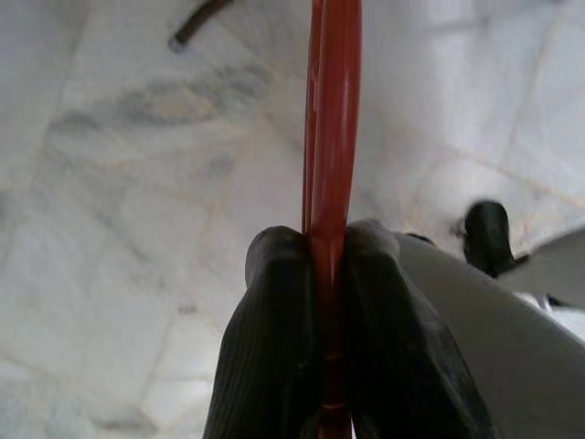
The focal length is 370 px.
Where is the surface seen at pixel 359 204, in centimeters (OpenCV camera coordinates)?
(10.5, -2.5, 62.0)

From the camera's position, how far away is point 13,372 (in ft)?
2.206

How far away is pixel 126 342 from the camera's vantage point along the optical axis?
2.170 ft

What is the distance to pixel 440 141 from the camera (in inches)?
23.92

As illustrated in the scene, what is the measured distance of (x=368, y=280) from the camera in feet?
0.223

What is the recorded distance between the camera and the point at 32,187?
0.648 meters

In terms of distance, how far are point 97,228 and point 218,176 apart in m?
0.235

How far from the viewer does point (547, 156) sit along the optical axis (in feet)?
1.989

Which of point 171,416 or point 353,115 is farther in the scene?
point 171,416

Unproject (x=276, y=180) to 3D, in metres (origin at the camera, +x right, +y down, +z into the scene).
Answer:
(-0.034, -0.066, 0.626)

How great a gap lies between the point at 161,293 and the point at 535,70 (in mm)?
730

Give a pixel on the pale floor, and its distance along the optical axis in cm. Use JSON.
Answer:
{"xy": [110, 228], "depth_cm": 64.8}

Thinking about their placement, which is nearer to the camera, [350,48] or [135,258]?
[350,48]

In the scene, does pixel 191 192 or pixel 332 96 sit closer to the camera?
pixel 332 96

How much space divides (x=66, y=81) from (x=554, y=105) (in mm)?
817

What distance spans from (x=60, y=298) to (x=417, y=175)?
0.663 metres

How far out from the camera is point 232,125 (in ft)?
2.040

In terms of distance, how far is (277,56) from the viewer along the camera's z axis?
0.611m

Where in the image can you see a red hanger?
(331, 118)
